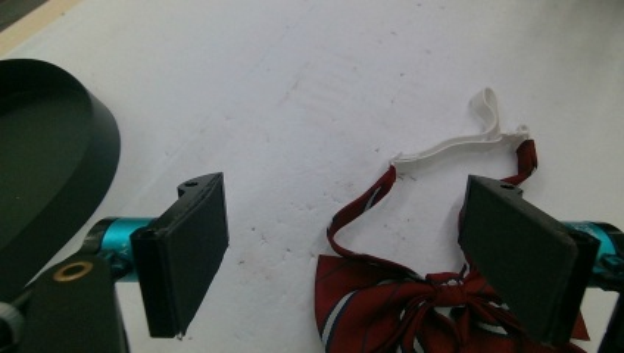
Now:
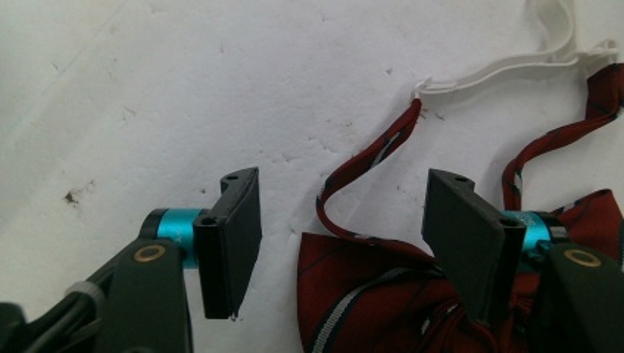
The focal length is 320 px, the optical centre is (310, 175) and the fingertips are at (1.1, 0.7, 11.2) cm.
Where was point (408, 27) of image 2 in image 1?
[389, 122]
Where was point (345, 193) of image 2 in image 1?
[349, 230]
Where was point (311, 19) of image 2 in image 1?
[325, 120]
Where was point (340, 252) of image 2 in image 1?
[344, 268]
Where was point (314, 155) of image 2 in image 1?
[327, 205]
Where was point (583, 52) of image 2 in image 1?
[504, 133]
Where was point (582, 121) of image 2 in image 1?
[515, 175]
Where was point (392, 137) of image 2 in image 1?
[376, 189]
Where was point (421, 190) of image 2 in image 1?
[402, 227]
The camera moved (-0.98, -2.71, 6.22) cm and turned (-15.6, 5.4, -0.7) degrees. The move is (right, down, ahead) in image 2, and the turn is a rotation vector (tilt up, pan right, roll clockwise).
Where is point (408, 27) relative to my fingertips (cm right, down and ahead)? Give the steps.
Same point in image 1: (389, 122)
Lens distortion: small
Without the rotation = (389, 122) rotated by (15.6, -5.4, 0.7) degrees = (364, 29)
Parallax in x = 364 - 408 = -44 px
Pixels from centre = 364 - 310 = 54 px
Depth = (focal length * move right - pixels from centre * move ahead) / parallax = (320 * (-0.98) - 54 * 6.22) / (-44) = (-313.6 - 335.88) / (-44) = -649.48 / (-44) = 14.8 cm
Right of the camera = (x - centre x) * depth / focal length = (408 - 310) * 14.8 / 320 = 4.5 cm
Down from the camera = (y - centre y) * depth / focal length = (27 - 175) * 14.8 / 320 = -6.8 cm
From the fingertips = (right, down, depth) - fingertips = (4.5, -6.8, 14.8) - (1.1, 0.7, 11.2) = (3.4, -7.5, 3.6) cm
Between the fingers? no
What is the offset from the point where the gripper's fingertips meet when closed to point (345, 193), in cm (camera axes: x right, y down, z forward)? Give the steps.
Same point in image 1: (349, 230)
Lens distortion: small
Without the rotation = (349, 230) rotated by (15.6, -5.4, 0.7) degrees = (318, 142)
Parallax in y = 142 - 193 = -51 px
Pixels from centre = 142 - 175 = -33 px
Depth = (focal length * move down - pixels from centre * move ahead) / parallax = (320 * (-2.71) - (-33) * 6.22) / (-51) = (-867.2 - (-205.26)) / (-51) = -661.94 / (-51) = 13.0 cm
Right of the camera = (x - centre x) * depth / focal length = (345 - 310) * 13.0 / 320 = 1.4 cm
Down from the camera = (y - centre y) * depth / focal length = (193 - 175) * 13.0 / 320 = 0.7 cm
From the fingertips = (right, down, depth) - fingertips = (1.4, 0.7, 13.0) - (1.1, 0.7, 11.2) = (0.3, 0.0, 1.8) cm
Between the fingers? no
